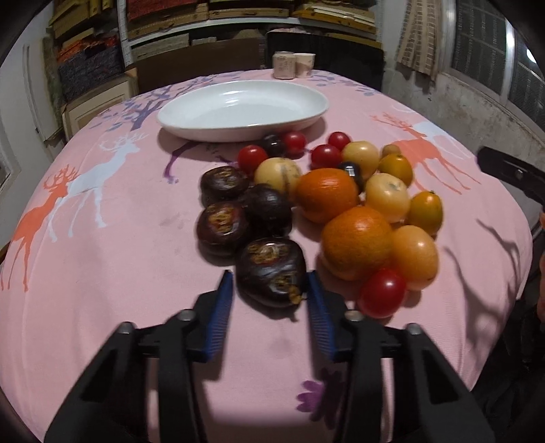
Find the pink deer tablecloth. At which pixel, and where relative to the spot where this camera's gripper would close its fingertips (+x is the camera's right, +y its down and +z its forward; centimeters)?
[112, 259], offset (-12.4, -0.7, 0.1)

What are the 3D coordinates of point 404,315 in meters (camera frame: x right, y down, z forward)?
(0.087, 0.059, 0.105)

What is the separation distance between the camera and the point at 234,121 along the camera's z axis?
273mm

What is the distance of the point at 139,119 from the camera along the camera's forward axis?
334 millimetres

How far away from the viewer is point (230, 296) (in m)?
0.113

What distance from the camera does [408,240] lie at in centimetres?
10.5

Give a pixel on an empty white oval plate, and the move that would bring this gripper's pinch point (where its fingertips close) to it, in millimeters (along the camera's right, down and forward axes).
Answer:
(242, 109), offset (-44, -225, 177)

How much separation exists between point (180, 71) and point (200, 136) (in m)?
1.292

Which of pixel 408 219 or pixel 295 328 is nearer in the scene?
pixel 295 328

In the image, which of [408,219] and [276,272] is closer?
[276,272]

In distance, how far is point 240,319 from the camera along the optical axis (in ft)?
0.364

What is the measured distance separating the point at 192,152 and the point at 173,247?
13.5 cm

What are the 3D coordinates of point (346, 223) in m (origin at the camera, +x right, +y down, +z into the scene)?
(0.042, 0.000, 0.109)

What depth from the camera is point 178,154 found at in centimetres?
22.8

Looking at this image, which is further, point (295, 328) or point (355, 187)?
point (355, 187)

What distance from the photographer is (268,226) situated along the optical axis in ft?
0.430

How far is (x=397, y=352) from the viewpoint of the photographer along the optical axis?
0.061m

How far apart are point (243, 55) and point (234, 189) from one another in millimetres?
1413

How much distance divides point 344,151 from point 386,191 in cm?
6.4
